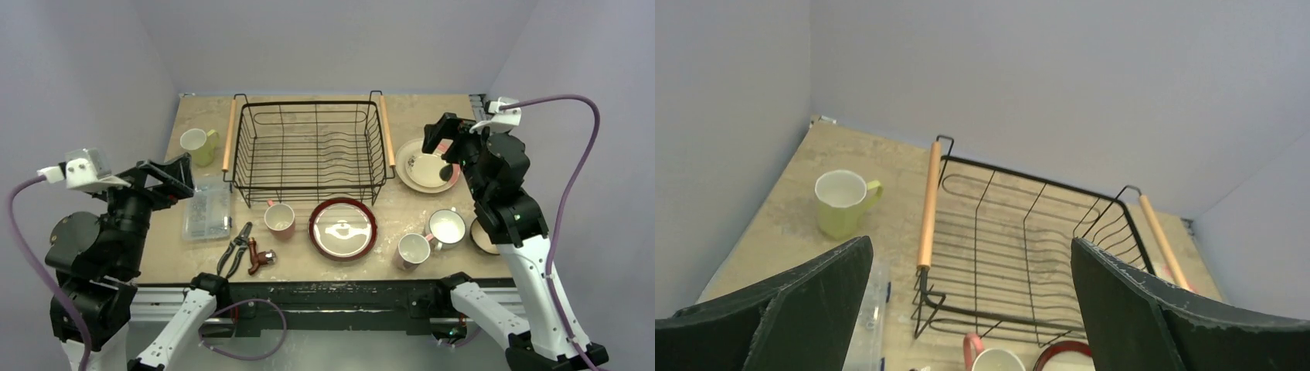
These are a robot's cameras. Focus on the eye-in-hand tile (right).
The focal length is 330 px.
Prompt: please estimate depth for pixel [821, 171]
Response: approximately 709 millimeters

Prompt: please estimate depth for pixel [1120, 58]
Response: approximately 719 millimeters

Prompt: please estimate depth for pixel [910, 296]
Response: approximately 594 millimeters

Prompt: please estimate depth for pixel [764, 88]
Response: approximately 544 millimeters

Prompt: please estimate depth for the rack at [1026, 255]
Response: approximately 740 millimeters

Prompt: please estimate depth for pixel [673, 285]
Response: approximately 435 millimeters

